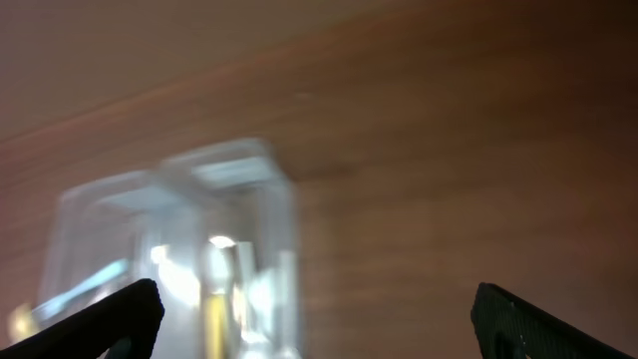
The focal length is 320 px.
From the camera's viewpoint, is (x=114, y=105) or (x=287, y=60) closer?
(x=287, y=60)

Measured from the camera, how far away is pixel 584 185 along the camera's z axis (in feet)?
1.04

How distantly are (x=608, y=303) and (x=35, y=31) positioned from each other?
2.327 feet

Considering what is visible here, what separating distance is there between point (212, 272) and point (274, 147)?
17.7 centimetres

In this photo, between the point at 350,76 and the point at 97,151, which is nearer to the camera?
the point at 350,76

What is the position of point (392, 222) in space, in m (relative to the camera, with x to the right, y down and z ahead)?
(0.084, 0.050, 0.359)

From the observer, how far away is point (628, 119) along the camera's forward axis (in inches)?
12.85

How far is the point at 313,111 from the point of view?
1.427ft

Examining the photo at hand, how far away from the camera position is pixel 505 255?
317mm

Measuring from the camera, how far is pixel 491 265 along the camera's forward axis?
0.32 m

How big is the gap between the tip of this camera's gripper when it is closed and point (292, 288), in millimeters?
285

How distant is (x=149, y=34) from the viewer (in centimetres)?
44.9

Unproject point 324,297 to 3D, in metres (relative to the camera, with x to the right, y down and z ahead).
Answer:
(0.009, 0.130, 0.352)

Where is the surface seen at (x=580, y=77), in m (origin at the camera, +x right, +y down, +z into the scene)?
(0.291, -0.111, 0.353)

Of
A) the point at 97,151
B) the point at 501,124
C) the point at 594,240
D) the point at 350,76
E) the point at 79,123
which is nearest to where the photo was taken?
the point at 594,240

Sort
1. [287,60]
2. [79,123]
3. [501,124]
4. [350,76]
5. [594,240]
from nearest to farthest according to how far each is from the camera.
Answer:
[594,240]
[501,124]
[350,76]
[287,60]
[79,123]

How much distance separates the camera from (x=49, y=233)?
49.7 centimetres

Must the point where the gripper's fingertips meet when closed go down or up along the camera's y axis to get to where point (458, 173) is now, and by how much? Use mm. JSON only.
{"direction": "up", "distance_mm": 41}

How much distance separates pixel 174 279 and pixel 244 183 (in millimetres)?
149

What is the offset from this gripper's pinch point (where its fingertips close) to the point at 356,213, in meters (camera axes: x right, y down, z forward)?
(0.046, 0.006, 0.279)

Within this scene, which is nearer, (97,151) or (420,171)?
(420,171)

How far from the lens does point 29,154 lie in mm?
573

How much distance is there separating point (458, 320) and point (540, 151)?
19.7 cm

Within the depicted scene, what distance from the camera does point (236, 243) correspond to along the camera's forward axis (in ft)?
1.32

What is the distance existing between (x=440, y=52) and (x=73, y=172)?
58.8 centimetres

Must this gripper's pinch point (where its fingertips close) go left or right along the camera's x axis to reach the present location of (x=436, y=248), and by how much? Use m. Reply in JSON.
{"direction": "right", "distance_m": 0.126}

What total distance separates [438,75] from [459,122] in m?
0.07
